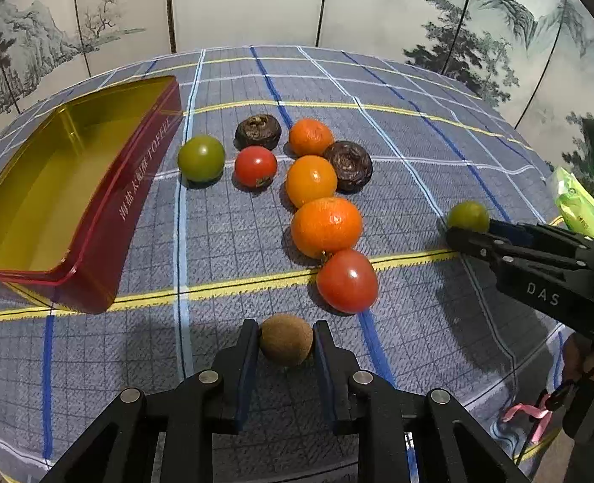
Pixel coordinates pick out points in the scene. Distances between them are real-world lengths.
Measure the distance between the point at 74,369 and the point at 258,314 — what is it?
0.400ft

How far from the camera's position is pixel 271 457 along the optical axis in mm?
89

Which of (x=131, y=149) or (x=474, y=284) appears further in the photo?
(x=474, y=284)

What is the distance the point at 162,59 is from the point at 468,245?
0.611m

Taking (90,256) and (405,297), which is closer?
(90,256)

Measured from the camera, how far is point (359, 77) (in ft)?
1.238

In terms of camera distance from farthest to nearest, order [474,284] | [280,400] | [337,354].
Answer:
[474,284], [280,400], [337,354]

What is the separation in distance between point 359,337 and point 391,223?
9.1 centimetres

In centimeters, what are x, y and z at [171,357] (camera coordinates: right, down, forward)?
(-6.6, 6.1, 11.6)

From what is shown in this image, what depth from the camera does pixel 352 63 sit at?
1.430 feet

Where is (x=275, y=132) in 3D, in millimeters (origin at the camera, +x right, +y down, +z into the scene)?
(-17, -93, 206)

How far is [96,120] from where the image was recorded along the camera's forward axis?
8.30 inches

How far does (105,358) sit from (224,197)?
0.134 m

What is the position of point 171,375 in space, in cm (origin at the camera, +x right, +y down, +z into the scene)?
(-6.5, 6.9, 11.0)

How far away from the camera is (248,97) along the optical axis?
0.915ft

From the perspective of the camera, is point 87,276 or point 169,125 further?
point 169,125

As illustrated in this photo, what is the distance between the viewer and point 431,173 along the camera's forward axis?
23.4cm

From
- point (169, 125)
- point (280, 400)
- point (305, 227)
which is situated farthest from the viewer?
point (169, 125)

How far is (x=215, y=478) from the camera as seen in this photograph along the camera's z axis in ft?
0.253

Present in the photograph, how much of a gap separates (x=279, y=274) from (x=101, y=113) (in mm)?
274

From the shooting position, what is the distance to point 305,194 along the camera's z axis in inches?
6.41

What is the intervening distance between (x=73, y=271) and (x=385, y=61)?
69.9 centimetres

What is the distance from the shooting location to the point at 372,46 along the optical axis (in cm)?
72.1
